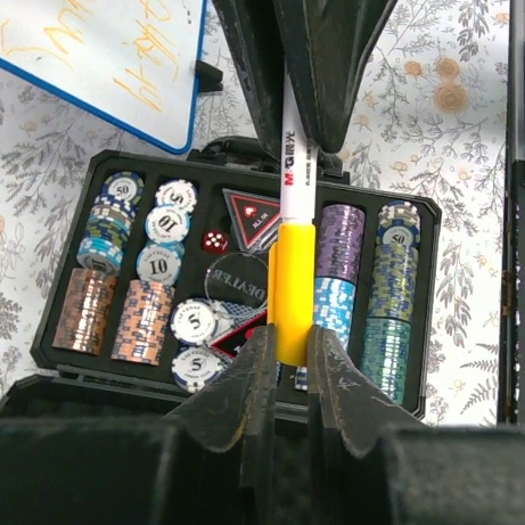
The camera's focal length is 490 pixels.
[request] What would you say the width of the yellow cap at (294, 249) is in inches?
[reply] 0.5
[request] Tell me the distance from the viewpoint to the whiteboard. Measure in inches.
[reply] 17.2
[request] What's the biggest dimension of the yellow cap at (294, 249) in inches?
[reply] 1.6
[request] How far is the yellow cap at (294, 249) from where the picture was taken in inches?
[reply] 5.5
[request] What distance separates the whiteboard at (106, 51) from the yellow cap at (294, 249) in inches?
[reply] 15.6
